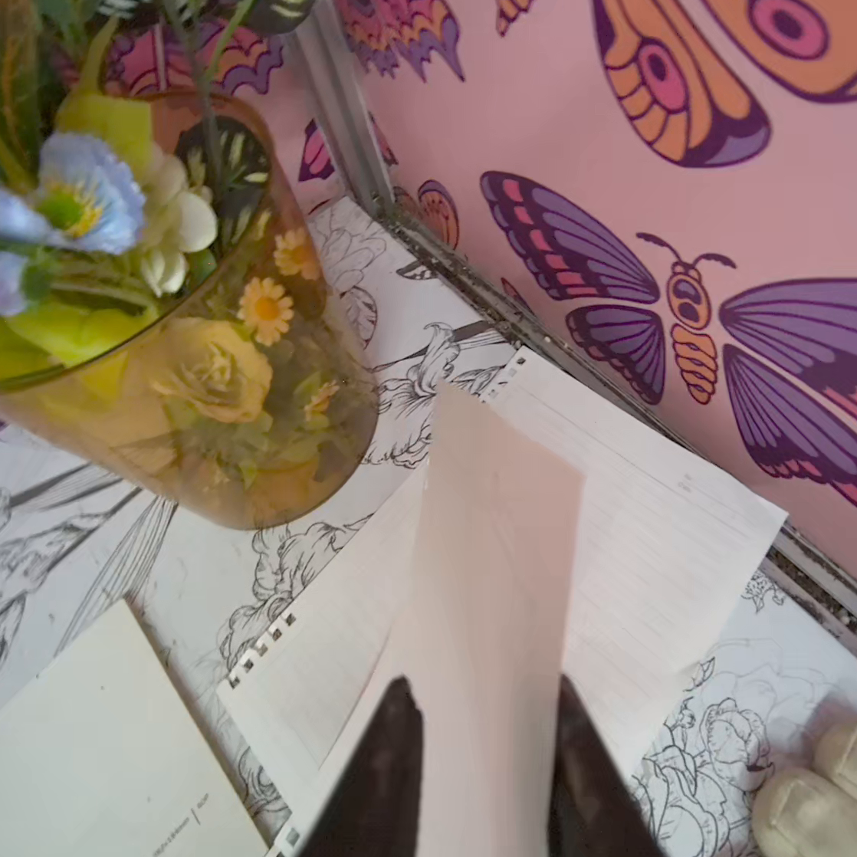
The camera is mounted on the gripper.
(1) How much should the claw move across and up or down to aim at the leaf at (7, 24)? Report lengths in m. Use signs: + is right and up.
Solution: [-0.138, +0.115]
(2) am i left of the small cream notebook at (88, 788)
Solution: No.
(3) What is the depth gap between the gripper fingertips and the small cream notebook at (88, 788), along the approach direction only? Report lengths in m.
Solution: 0.092
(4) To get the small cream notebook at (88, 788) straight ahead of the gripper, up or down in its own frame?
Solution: down
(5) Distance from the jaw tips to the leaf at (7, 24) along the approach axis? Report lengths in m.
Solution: 0.116
